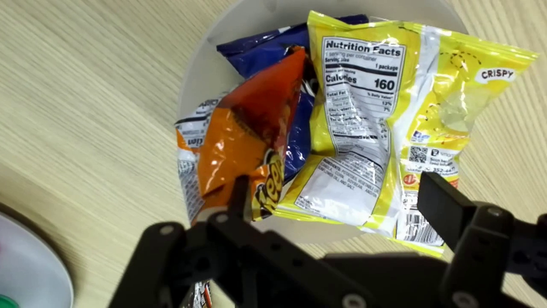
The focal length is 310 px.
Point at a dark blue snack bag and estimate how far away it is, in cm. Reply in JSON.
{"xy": [255, 51], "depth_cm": 19.9}
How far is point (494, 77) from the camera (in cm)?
18.3
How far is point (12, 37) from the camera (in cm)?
23.9
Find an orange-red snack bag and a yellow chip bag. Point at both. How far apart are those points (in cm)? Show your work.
Orange-red snack bag: at (227, 150), depth ≈ 14.8 cm
Yellow chip bag: at (411, 76), depth ≈ 18.9 cm
Difference in the image plane ≈ 11.4 cm
Depth difference = 18.9 − 14.8 = 4.1 cm
Distance = √(difference in the image plane² + depth difference²) = √(11.4² + 4.1²) = 12.1 cm
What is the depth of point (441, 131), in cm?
20.1
